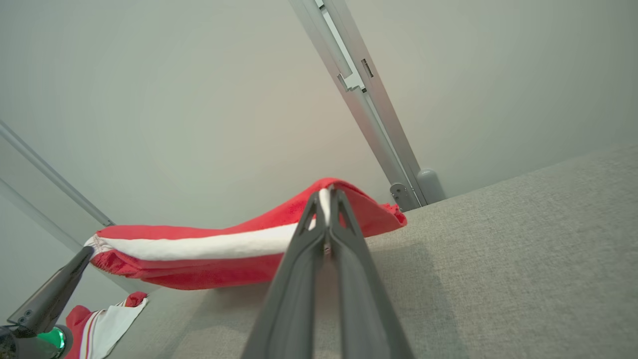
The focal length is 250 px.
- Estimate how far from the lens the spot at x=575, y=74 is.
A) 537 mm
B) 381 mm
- B) 381 mm
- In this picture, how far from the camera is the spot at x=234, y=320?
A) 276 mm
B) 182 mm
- A) 276 mm
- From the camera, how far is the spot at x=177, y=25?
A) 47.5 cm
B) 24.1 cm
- A) 47.5 cm
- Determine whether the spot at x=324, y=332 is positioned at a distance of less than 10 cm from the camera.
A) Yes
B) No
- B) No
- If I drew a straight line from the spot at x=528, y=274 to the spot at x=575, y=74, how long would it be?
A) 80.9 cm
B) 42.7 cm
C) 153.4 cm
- B) 42.7 cm
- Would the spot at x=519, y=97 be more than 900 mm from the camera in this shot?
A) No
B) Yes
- A) No
